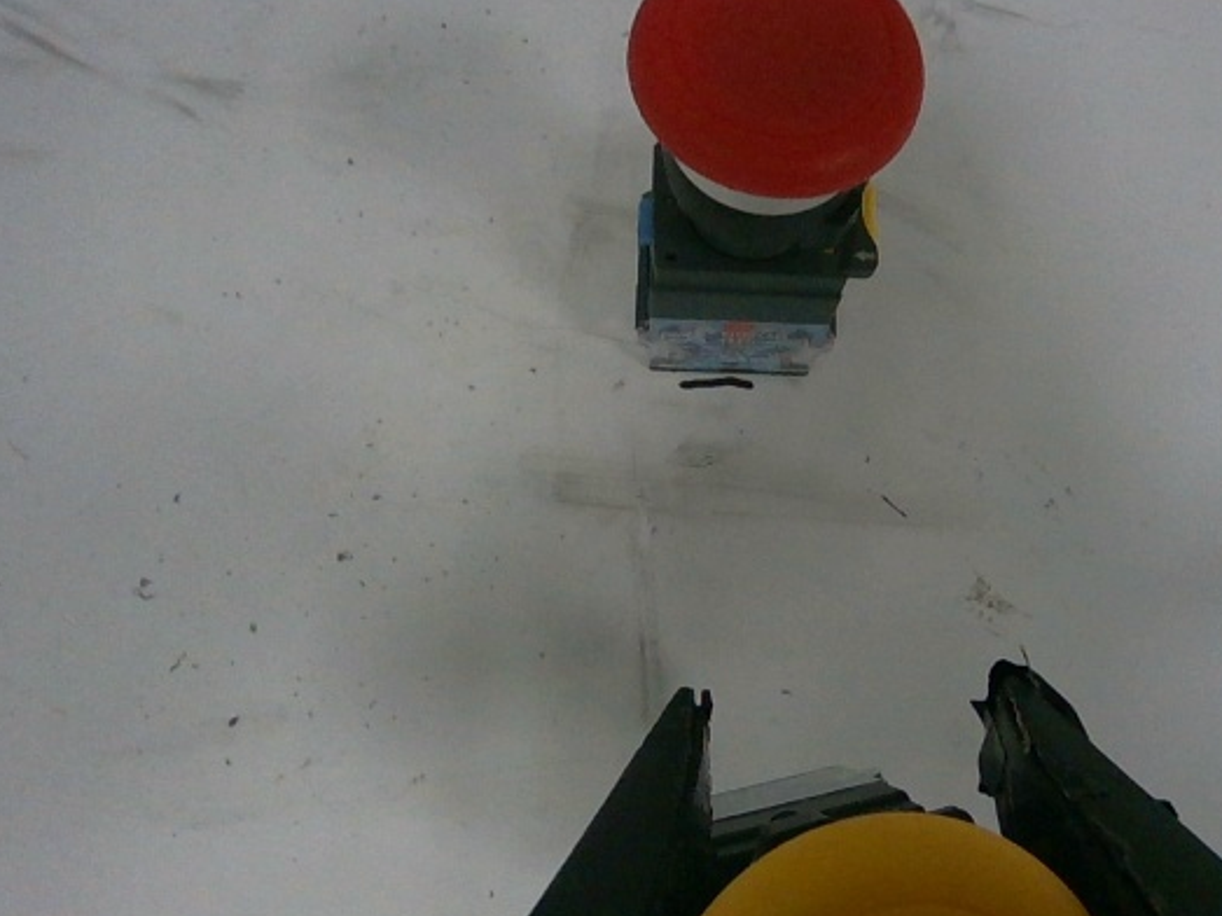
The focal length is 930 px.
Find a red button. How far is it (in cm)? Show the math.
Pixel: (776, 75)
Edge pixels: (629, 66), (921, 66)
Span in the image = 921 - 629 = 292 px
Real span ≈ 3.8 cm
Distance from the camera = focal length * real span / span in the image = 930 * 3.8 / 292 = 12.1 cm
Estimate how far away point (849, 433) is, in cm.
18.6
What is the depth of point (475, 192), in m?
0.190
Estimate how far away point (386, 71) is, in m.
0.195
